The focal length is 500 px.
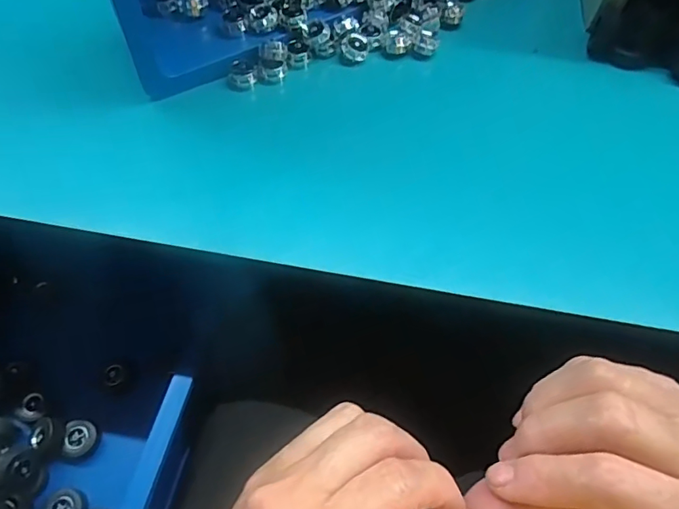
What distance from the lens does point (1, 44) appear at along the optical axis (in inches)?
45.36

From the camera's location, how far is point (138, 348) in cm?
54.3

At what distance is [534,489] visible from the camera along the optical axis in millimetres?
184

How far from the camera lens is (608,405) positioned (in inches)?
6.98

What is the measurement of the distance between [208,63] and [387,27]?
0.18 metres

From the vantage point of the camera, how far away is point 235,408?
450mm

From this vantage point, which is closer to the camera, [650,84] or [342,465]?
[342,465]

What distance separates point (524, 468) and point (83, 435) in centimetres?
45.6

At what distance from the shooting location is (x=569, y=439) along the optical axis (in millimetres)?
182

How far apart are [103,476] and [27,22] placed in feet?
3.79

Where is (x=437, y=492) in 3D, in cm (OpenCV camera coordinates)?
(3.5, 8.5, 18.0)

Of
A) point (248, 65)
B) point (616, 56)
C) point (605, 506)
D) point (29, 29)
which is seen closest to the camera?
point (605, 506)

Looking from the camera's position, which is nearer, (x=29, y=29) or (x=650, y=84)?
(x=650, y=84)

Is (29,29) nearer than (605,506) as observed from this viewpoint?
No

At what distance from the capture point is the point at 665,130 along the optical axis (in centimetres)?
57.3

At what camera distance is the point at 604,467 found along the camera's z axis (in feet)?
0.56

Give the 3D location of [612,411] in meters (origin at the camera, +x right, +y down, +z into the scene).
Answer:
(0.094, 0.054, 0.175)

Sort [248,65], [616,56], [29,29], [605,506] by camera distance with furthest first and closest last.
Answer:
[29,29] > [616,56] > [248,65] > [605,506]

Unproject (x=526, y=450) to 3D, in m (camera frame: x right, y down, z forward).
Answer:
(0.072, 0.076, 0.195)

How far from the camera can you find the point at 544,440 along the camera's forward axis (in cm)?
19.0

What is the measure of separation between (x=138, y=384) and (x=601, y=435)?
474 millimetres

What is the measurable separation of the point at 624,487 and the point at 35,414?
53.4 centimetres
